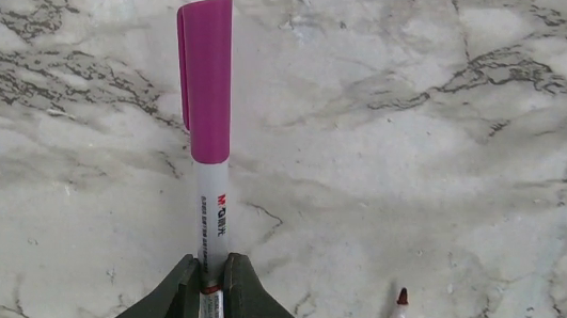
Input: Range to the purple cap near (x=204, y=21)?
Output: Approximately 0.093 meters.
Input: In the real world, how wide is the purple cap near (x=204, y=21)?
Output: Approximately 0.013 meters.
Input: The purple cap near (x=204, y=21), length end to end?
Output: Approximately 0.040 meters.
